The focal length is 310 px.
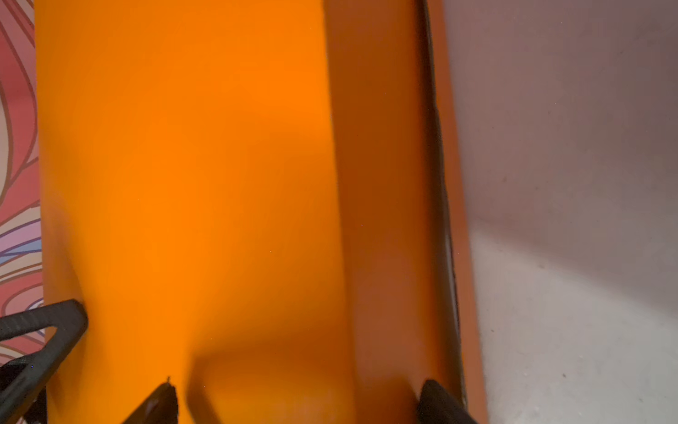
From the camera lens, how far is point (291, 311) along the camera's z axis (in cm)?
8.0

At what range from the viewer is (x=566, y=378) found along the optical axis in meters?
0.15

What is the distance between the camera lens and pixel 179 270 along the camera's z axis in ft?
0.32

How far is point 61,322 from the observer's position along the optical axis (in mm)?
145

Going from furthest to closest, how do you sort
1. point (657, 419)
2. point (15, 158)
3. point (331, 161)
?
1. point (15, 158)
2. point (657, 419)
3. point (331, 161)

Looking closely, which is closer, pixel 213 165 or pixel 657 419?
pixel 213 165

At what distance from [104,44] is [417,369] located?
0.17 meters

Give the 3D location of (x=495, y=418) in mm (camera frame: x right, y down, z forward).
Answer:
(76, 95, 159)

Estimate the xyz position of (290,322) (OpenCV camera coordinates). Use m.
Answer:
(-0.013, 0.028, 0.081)

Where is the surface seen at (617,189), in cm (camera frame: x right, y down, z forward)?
(11.3, -0.8, 14.3)

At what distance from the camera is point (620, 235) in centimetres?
14.2

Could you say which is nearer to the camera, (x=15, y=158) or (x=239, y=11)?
(x=239, y=11)

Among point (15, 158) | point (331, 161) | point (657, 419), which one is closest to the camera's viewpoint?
point (331, 161)

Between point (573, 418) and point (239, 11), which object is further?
point (573, 418)

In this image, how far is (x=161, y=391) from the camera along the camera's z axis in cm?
8.0

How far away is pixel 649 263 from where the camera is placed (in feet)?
0.45

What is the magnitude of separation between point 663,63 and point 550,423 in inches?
5.77

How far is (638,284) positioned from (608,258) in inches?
0.49

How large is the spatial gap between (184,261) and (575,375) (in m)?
0.17

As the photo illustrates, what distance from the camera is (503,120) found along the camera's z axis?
0.538ft

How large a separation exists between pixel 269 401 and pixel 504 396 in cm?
12.7

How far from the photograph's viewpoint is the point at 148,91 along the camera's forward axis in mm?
103

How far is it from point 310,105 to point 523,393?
162 millimetres
